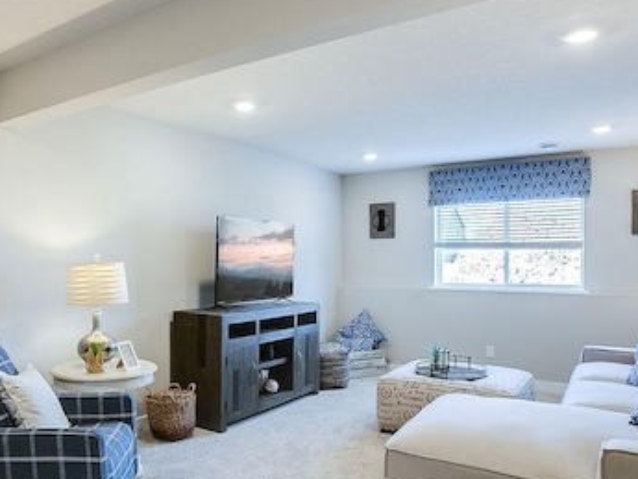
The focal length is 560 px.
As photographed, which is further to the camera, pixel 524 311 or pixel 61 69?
pixel 524 311

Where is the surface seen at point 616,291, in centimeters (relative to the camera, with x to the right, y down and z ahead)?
(267, 50, 579)

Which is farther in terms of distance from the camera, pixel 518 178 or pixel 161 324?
pixel 518 178

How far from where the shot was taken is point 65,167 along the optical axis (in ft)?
11.3

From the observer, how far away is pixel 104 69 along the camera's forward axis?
8.25 ft

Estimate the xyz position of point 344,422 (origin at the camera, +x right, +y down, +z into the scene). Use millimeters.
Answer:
(175, 1420, 4395)

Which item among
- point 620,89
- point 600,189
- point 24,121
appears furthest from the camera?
point 600,189

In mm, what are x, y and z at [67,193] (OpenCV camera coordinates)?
(-1647, -306, 3457)

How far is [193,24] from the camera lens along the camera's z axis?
7.36ft

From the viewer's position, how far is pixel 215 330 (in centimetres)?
405

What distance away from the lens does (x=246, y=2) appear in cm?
211

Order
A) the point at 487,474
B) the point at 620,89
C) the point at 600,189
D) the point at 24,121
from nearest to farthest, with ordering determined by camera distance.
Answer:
the point at 487,474 → the point at 24,121 → the point at 620,89 → the point at 600,189

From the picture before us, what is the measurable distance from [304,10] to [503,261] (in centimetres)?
486

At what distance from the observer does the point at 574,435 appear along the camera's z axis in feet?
8.63

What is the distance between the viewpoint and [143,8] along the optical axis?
2362mm

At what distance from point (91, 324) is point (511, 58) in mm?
2933

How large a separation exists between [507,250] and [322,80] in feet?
11.9

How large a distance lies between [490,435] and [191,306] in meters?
2.64

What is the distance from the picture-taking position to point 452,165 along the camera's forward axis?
21.0 feet

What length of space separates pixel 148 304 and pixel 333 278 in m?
3.11

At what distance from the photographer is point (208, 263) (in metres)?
4.68

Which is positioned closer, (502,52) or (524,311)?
(502,52)

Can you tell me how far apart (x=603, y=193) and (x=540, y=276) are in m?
0.96
